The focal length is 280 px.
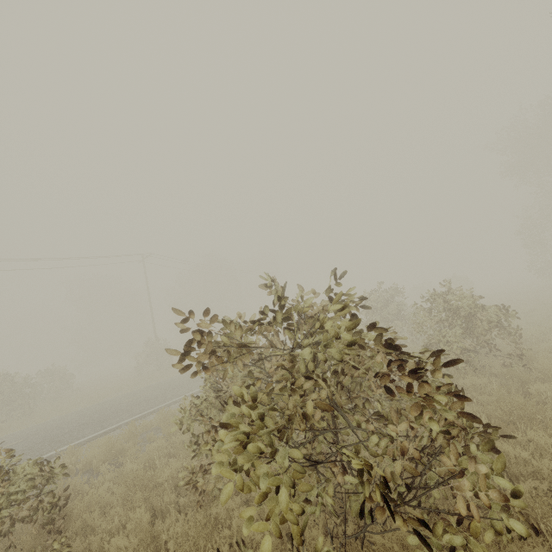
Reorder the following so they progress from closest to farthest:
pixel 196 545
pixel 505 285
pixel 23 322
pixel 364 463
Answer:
pixel 364 463 → pixel 196 545 → pixel 505 285 → pixel 23 322

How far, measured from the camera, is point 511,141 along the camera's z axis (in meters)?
26.2

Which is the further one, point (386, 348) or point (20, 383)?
point (20, 383)

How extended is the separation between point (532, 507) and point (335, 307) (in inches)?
151

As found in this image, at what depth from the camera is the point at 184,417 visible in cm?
509

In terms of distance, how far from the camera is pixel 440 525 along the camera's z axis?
2604 millimetres

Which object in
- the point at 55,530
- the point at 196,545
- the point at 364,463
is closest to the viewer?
the point at 364,463

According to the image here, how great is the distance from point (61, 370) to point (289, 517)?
27370 millimetres

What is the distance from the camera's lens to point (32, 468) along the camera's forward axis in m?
4.34

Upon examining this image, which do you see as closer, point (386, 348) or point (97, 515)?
point (386, 348)

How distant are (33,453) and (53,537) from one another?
24.0 feet

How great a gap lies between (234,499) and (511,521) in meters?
4.45

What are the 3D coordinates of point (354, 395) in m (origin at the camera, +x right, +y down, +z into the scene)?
(1.09, 1.65, 3.82)

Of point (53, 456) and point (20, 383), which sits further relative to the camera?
point (20, 383)
